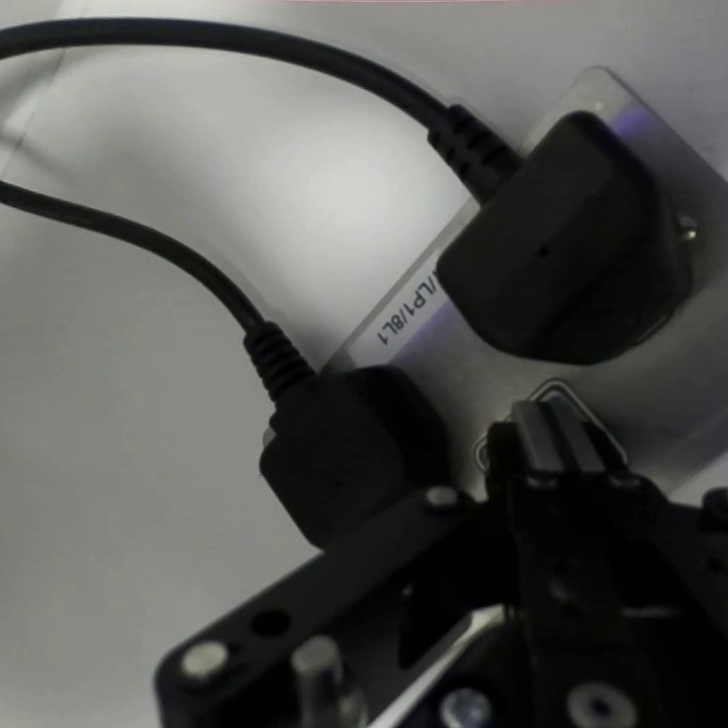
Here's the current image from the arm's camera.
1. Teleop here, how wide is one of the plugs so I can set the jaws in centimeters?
Approx. 5 centimetres
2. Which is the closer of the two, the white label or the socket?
The socket
